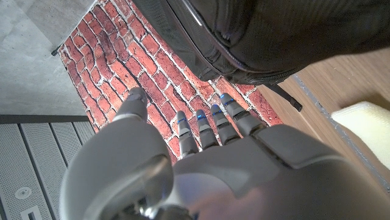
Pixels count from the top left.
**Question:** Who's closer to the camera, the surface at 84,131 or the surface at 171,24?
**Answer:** surface at 171,24

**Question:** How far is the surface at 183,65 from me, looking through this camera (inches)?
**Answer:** 25.6

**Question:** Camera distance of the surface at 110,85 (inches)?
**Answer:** 29.6

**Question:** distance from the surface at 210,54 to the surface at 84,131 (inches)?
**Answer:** 71.8

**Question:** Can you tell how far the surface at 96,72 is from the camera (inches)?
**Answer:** 30.4

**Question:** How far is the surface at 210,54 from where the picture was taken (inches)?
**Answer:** 8.9

